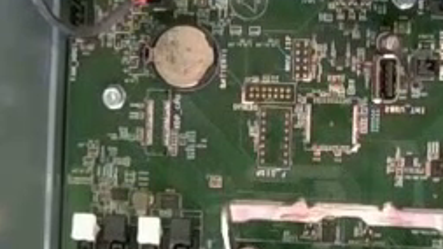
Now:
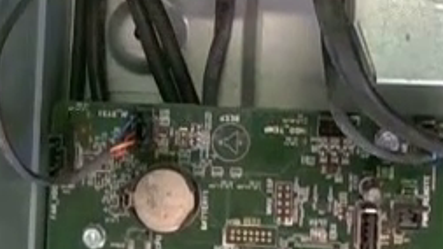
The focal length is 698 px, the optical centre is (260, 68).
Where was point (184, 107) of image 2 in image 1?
out of view
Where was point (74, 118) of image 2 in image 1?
out of view
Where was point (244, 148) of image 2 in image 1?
[262, 6]
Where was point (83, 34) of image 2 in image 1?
out of view
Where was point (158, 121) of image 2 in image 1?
out of view
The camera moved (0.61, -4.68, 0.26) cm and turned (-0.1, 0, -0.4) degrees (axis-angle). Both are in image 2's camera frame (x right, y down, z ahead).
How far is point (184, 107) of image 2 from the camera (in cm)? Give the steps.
Same point in image 1: out of view, so can't triangulate
Depth ≈ 22.9 cm
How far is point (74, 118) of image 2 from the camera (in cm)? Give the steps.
Same point in image 1: out of view, so can't triangulate
Depth ≈ 23.1 cm
